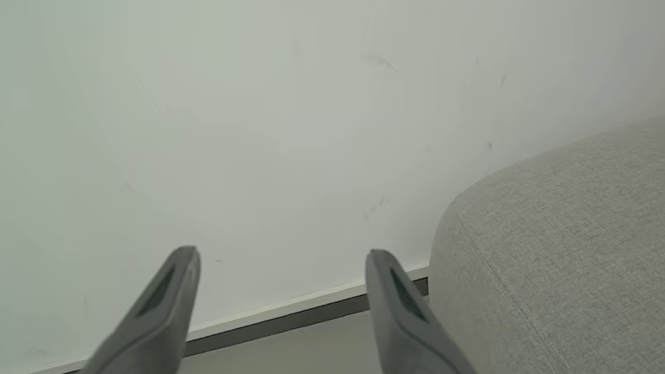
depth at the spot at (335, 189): 691 millimeters.
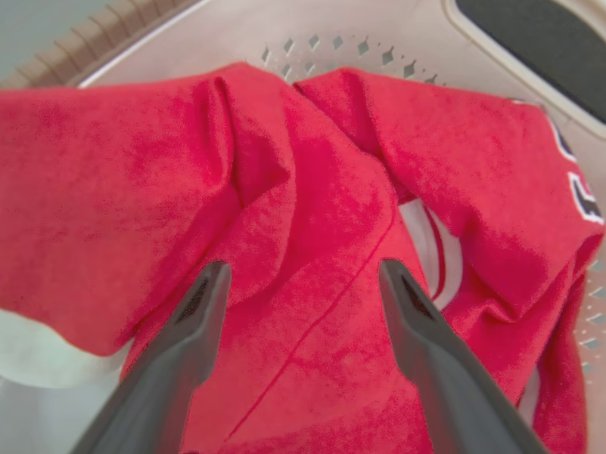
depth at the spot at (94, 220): 97 millimeters.
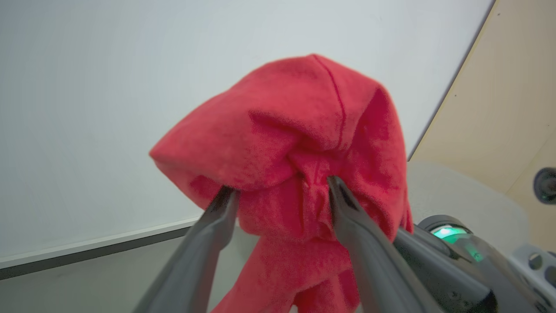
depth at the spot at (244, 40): 538 millimeters.
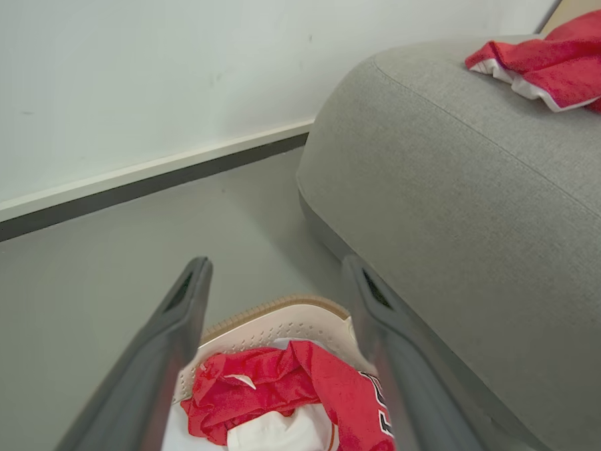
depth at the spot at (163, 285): 488 millimeters.
